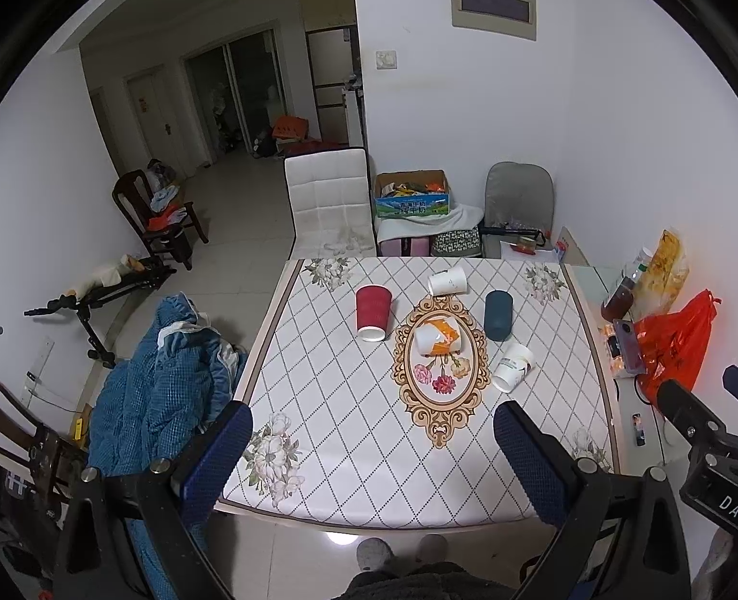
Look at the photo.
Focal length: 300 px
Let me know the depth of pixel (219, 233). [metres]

2.493 metres.

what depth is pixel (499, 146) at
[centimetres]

123.1 centimetres.

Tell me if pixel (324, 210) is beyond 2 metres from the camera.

No.

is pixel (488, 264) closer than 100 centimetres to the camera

Yes.

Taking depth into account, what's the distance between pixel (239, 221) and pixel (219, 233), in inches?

8.9 inches.

